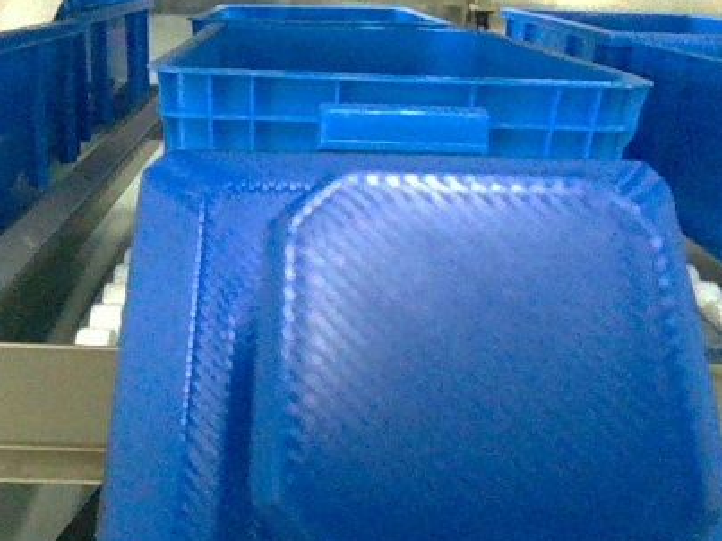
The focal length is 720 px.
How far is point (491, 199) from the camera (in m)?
0.073
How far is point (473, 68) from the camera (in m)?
0.821
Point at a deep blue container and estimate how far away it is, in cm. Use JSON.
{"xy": [267, 86], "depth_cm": 43.7}
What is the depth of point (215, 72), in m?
0.432
